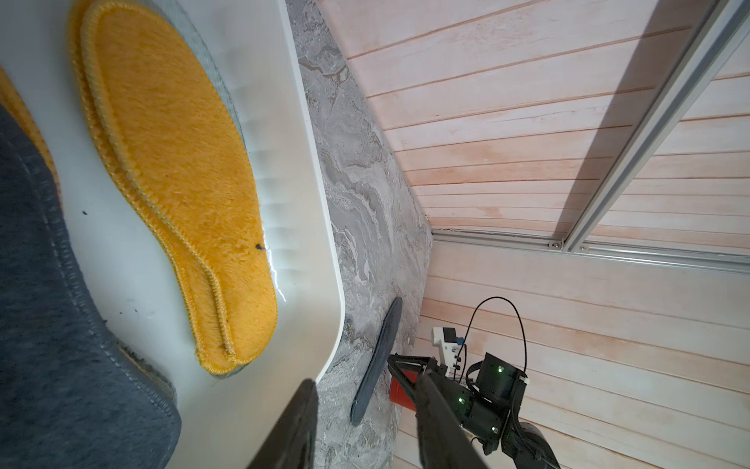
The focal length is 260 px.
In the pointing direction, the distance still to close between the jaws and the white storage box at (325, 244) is 0.149 meters.
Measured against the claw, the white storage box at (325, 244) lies left.
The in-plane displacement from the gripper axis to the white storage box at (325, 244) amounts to 0.039 meters left and 0.023 meters down.
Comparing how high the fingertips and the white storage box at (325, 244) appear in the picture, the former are lower.
